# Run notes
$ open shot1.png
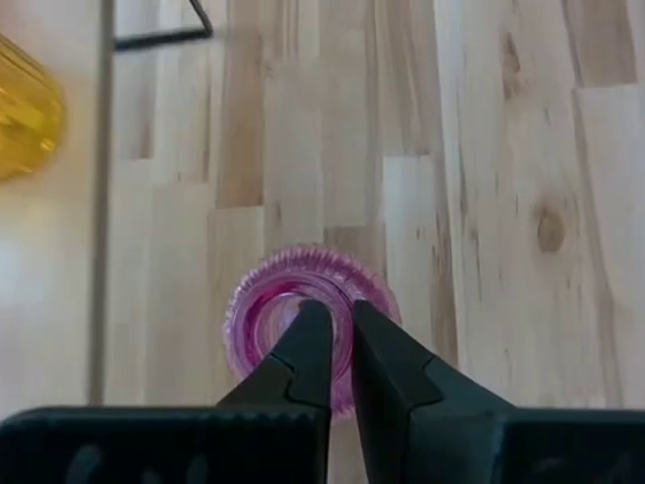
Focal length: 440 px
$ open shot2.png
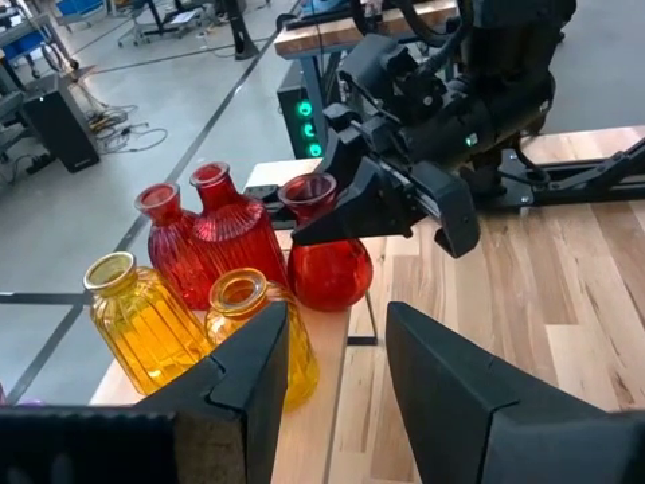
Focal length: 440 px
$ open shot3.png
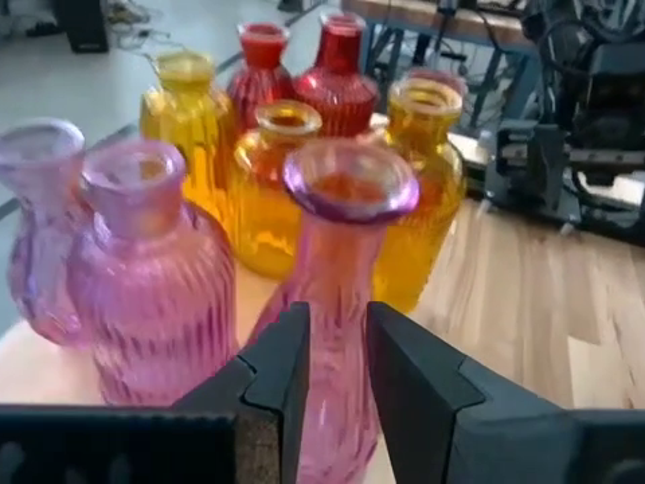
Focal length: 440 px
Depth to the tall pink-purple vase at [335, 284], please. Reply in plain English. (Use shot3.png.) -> The camera is 4.7 in from the tall pink-purple vase at [335, 284].
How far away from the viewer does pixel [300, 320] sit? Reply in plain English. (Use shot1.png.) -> Approximately 3.6 in.
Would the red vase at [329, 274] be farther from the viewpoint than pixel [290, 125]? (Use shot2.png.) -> Nope
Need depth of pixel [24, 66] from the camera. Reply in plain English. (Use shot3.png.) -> 108.9 in or so.
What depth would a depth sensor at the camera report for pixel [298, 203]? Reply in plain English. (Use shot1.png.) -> About 12.6 in.
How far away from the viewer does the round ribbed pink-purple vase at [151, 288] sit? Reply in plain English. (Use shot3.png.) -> Maybe 5.4 in.
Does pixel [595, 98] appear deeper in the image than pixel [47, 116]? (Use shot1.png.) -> Yep
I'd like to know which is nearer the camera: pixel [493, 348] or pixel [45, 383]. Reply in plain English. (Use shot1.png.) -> Pixel [45, 383] is nearer.
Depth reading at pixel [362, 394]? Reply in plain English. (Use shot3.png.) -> Estimated at 5.5 in.
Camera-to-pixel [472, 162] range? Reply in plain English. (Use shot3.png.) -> Around 26.8 in.
